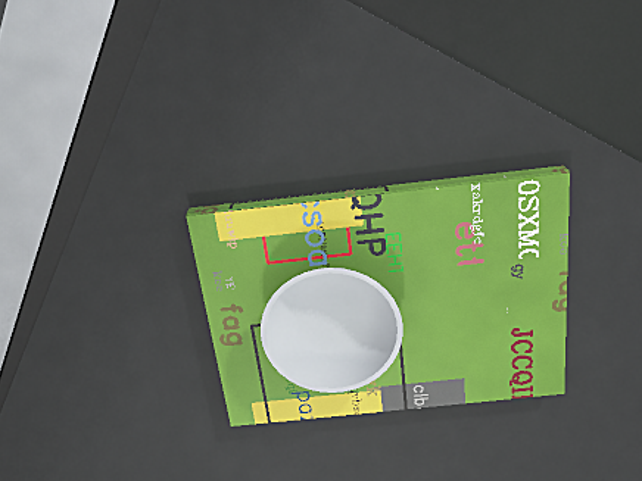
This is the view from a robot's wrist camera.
[INFO] the book near column 441, row 274 depth (mm): 380
[INFO] the bowl near column 332, row 330 distance from viewpoint (mm): 389
[INFO] est. distance the spot at column 312, row 461 to the book near column 441, row 274 (mm): 159
